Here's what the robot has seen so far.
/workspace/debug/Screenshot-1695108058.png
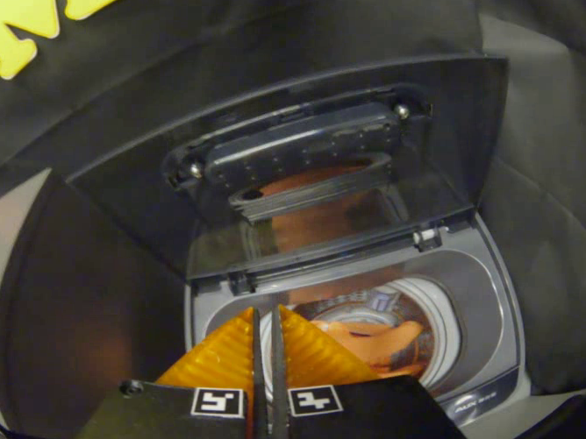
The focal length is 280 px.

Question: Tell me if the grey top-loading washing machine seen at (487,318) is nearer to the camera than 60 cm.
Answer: yes

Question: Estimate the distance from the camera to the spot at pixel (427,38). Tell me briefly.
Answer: Maybe 39.4 cm.

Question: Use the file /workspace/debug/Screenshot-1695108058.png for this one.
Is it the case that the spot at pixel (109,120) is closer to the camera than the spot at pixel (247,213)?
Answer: no

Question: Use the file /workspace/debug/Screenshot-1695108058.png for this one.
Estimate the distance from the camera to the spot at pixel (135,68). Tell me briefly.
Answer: Roughly 38.7 cm.

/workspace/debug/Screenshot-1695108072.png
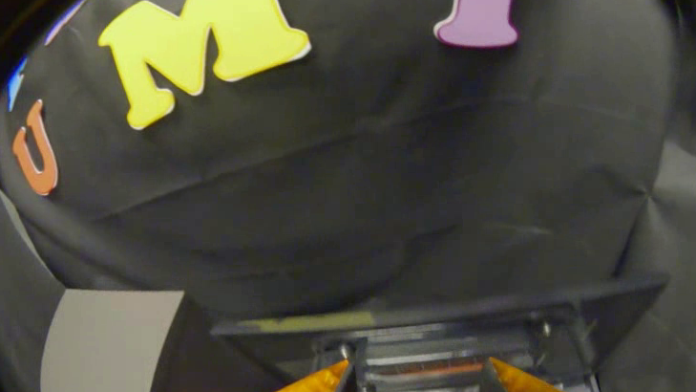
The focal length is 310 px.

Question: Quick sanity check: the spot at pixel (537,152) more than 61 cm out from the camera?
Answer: no

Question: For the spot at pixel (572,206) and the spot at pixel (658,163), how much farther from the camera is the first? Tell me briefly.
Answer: Something like 16.8 cm.

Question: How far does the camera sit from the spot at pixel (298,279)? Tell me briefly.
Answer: Close to 80.7 cm.

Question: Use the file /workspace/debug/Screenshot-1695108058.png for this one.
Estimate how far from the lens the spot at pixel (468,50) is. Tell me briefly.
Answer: Looks like 37.1 cm.

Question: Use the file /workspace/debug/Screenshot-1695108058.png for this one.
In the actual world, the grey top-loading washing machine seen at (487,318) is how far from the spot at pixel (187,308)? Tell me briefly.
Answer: I get 38.1 cm.

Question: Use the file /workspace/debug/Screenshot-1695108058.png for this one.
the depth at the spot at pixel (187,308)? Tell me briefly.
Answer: Roughly 34.2 cm from the viewpoint.

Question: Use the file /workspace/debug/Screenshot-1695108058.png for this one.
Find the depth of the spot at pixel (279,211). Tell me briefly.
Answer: The depth is 24.2 cm.

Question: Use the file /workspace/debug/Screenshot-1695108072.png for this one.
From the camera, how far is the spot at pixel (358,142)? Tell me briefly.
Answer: 51.9 cm.

